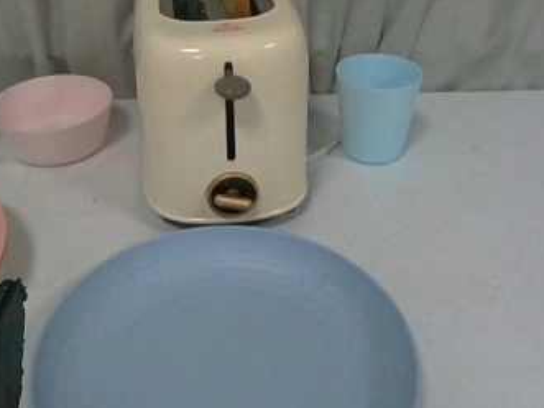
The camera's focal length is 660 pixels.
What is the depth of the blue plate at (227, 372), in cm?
37.5
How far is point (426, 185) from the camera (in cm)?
57.2
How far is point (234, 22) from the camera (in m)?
0.478
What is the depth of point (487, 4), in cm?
65.2
